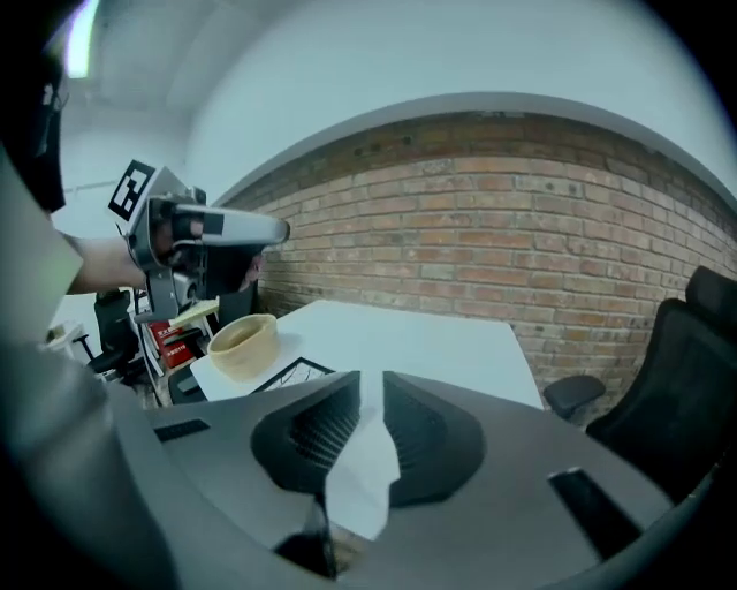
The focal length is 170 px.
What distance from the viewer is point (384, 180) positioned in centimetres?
56.3

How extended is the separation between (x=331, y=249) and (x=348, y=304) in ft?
0.83

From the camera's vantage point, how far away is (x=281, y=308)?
1.04m

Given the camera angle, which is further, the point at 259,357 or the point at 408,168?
the point at 408,168

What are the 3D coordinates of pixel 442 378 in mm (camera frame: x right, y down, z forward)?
(153, 187, 325)

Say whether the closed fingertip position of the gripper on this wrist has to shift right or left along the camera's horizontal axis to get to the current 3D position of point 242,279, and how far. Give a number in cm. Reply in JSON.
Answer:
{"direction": "left", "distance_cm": 12.6}

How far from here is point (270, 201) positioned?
0.85 meters

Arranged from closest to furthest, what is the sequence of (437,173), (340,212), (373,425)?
(373,425) → (437,173) → (340,212)

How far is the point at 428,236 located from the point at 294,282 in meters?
0.72

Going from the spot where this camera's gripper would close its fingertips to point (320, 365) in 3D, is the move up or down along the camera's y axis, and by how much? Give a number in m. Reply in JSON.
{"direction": "down", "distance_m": 0.119}

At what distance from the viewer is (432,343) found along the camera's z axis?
447mm

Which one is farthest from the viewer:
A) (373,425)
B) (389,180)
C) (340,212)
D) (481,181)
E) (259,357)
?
(340,212)

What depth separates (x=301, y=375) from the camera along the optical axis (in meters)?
0.34

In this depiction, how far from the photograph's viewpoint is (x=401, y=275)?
63.5 cm

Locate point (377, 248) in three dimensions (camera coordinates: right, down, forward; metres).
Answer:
(0.029, -0.154, 0.648)

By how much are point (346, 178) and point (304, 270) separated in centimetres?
47.6

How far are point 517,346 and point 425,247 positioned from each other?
16.21 inches

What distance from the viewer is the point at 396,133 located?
19.24 inches

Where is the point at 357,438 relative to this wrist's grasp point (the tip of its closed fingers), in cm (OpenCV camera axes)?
(-1.1, 17.5, 11.2)

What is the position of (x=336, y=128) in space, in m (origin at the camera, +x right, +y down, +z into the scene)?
(-0.110, -0.544, 0.463)

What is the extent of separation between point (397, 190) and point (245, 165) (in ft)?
2.63

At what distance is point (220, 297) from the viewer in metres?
0.85

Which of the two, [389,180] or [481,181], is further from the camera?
[389,180]

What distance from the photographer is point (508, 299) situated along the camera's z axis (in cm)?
48.4

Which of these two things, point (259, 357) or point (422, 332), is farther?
point (422, 332)

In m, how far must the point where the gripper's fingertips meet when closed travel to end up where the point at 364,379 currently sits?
0.27

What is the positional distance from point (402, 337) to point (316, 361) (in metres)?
0.25
